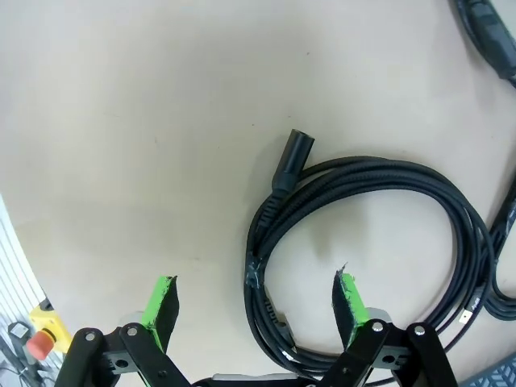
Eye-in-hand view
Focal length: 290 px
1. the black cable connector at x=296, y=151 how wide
0.013 meters
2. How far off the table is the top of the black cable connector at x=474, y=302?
0.018 meters
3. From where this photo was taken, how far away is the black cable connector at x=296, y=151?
0.145 meters
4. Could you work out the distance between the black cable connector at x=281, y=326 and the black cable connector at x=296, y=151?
0.117 meters
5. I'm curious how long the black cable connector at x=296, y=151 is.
0.032 meters
